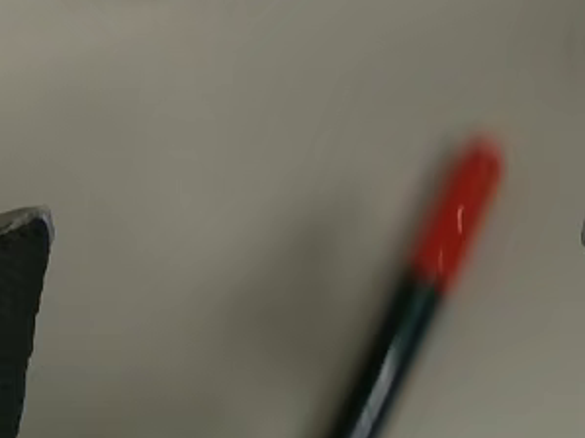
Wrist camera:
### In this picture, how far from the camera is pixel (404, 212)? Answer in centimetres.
19.0 centimetres

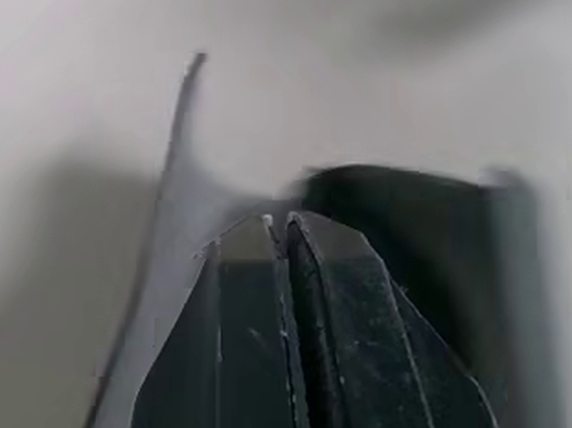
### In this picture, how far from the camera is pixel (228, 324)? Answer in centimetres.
6.9 centimetres

